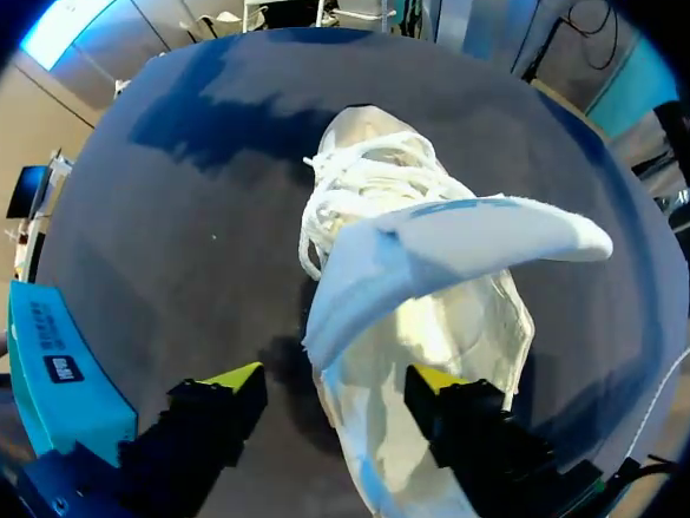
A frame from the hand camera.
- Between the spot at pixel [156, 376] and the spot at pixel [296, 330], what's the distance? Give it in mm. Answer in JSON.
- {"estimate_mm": 177}
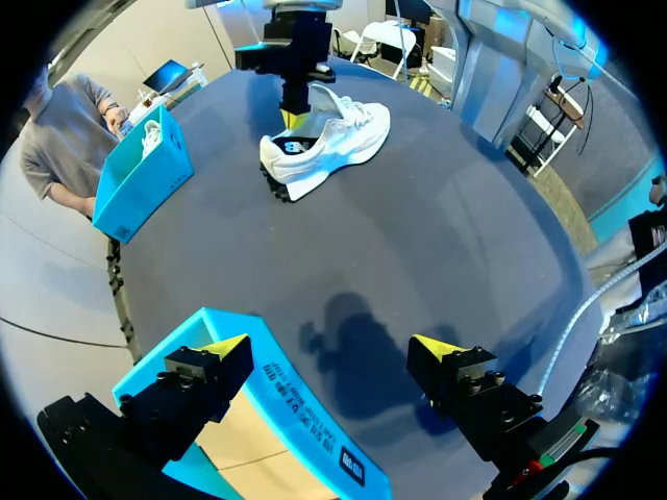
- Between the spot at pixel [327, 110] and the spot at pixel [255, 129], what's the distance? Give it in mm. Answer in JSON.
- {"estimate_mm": 246}
